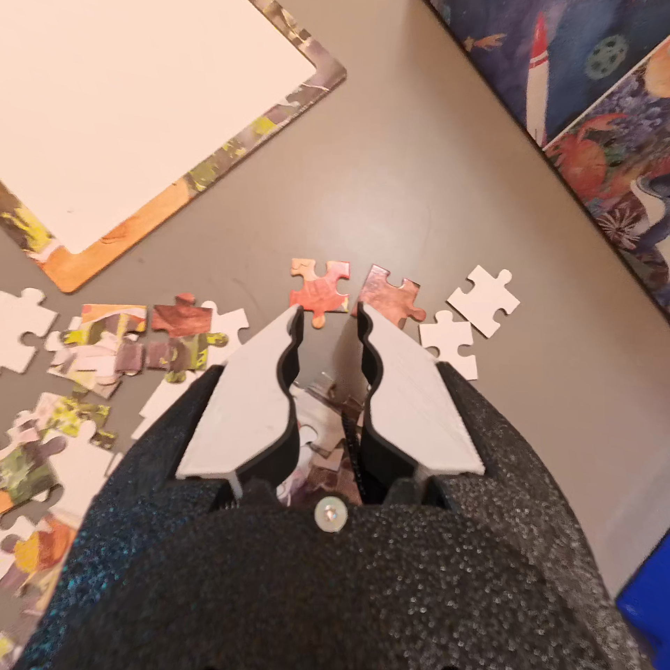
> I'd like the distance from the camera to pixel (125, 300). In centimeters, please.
About 15.4 centimeters
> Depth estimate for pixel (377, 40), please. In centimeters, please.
About 18.8 centimeters
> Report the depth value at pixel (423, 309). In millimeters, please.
About 168 millimeters
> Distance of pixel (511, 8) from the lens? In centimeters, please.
About 16.3 centimeters
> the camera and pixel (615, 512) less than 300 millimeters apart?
Yes
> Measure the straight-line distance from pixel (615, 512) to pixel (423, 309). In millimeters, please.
About 159 millimeters
